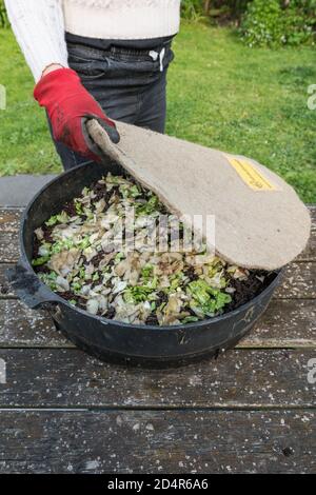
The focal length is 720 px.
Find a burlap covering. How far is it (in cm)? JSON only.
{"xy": [218, 193], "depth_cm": 146.3}
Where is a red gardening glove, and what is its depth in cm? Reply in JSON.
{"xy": [72, 112], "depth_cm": 144.4}
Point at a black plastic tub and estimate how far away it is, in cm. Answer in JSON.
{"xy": [116, 331], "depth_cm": 131.7}
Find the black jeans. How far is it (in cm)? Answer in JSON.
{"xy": [121, 87], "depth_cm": 189.8}
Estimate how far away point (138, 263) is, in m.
1.499
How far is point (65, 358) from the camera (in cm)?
148.5
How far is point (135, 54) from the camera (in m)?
1.844
